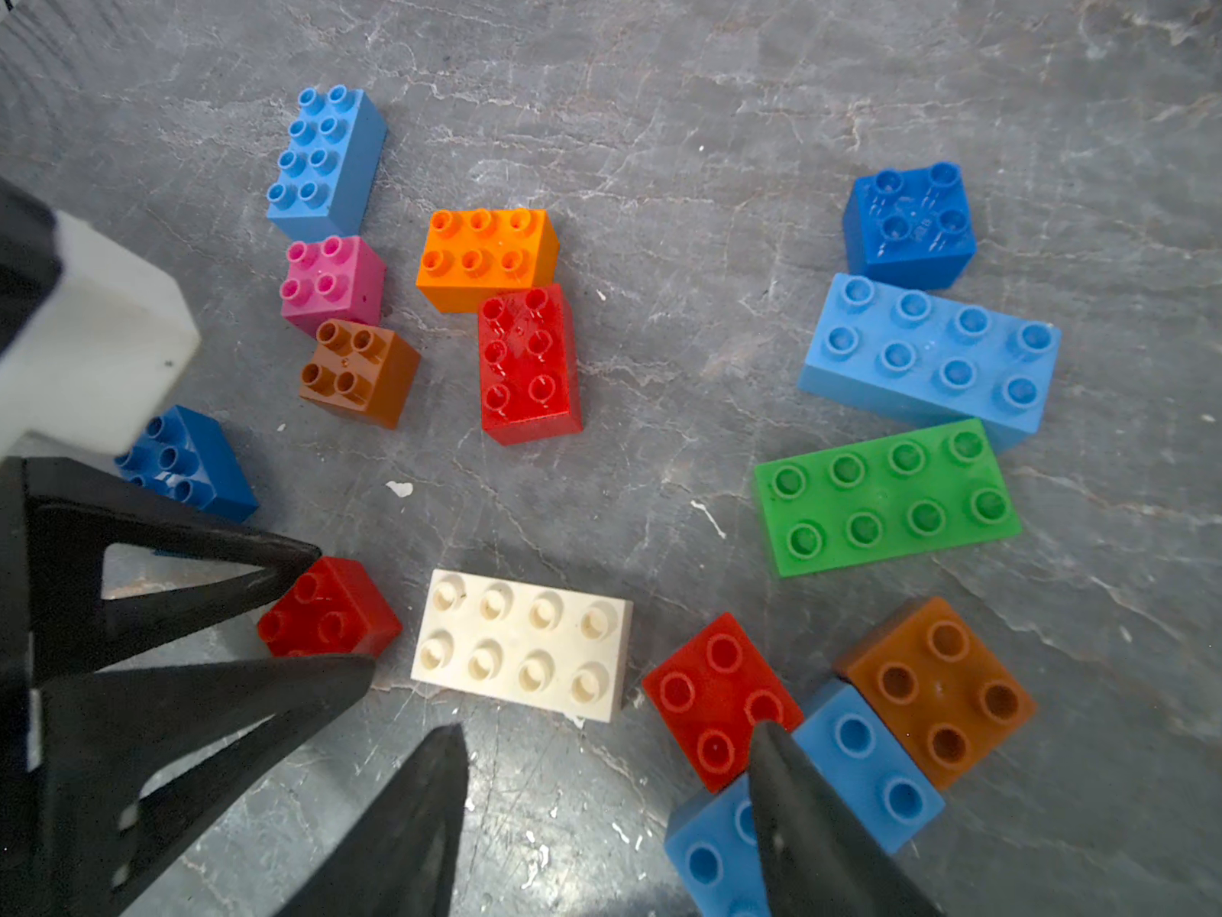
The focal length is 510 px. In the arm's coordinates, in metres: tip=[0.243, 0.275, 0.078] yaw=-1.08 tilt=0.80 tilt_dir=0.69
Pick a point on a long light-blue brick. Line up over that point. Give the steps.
Long light-blue brick: pixel (934, 357)
Spot straight below the gripper: (654, 705)
Offset right in the picture ≈ 0.087 m
Offset up in the picture ≈ 0.092 m
Picture right, in the arm's axes = (cos(yaw), sin(yaw)) = (cos(-1.08), sin(-1.08)) = (0.471, -0.882)
Picture up, in the arm's axes = (-sin(yaw), cos(yaw)) = (0.882, 0.471)
Move = offset right · picture right + offset up · picture up = 0.087 · (0.471, -0.882) + 0.092 · (0.882, 0.471) = (0.122, -0.033) m
Target = tip + move = (0.243, 0.275) + (0.122, -0.033) = (0.365, 0.242) m
Length of the move = √(0.122² + (-0.033)²) = 0.126 m
Lined up to begin with (within 0.02 m)? 0.126 ≥ 0.02, so no
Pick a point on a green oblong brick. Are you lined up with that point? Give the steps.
Green oblong brick: pixel (884, 494)
Spot straight below the gripper: (654, 705)
Offset right in the picture ≈ 0.069 m
Offset up in the picture ≈ 0.054 m
Picture right, in the arm's axes = (cos(yaw), sin(yaw)) = (cos(-1.08), sin(-1.08)) = (0.471, -0.882)
Picture up, in the arm's axes = (-sin(yaw), cos(yaw)) = (0.882, 0.471)
Move = offset right · picture right + offset up · picture up = 0.069 · (0.471, -0.882) + 0.054 · (0.882, 0.471) = (0.080, -0.035) m
Target = tip + move = (0.243, 0.275) + (0.080, -0.035) = (0.323, 0.240) m
Length of the move = √(0.080² + (-0.035)²) = 0.087 m
Lined up (within 0.02 m)? 0.087 ≥ 0.02, so no
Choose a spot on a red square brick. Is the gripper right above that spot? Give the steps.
Red square brick: pixel (712, 682)
Spot straight below the gripper: (654, 705)
Offset right in the picture ≈ 0.019 m
Offset up in the picture ≈ 0.008 m
Picture right, in the arm's axes = (cos(yaw), sin(yaw)) = (cos(-1.08), sin(-1.08)) = (0.471, -0.882)
Picture up, in the arm's axes = (-sin(yaw), cos(yaw)) = (0.882, 0.471)
Move = offset right · picture right + offset up · picture up = 0.019 · (0.471, -0.882) + 0.008 · (0.882, 0.471) = (0.016, -0.013) m
Target = tip + move = (0.243, 0.275) + (0.016, -0.013) = (0.259, 0.262) m
Length of the move = √(0.016² + (-0.013)²) = 0.021 m
Lined up (within 0.02 m)? 0.021 ≥ 0.02, so no
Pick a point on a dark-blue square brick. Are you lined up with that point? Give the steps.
Dark-blue square brick: pixel (911, 223)
Spot straight below the gripper: (654, 705)
Offset right in the picture ≈ 0.087 m
Offset up in the picture ≈ 0.133 m
Picture right, in the arm's axes = (cos(yaw), sin(yaw)) = (cos(-1.08), sin(-1.08)) = (0.471, -0.882)
Picture up, in the arm's axes = (-sin(yaw), cos(yaw)) = (0.882, 0.471)
Move = offset right · picture right + offset up · picture up = 0.087 · (0.471, -0.882) + 0.133 · (0.882, 0.471) = (0.158, -0.014) m
Target = tip + move = (0.243, 0.275) + (0.158, -0.014) = (0.401, 0.261) m
Length of the move = √(0.158² + (-0.014)²) = 0.159 m
Lined up (within 0.02 m)? 0.159 ≥ 0.02, so no
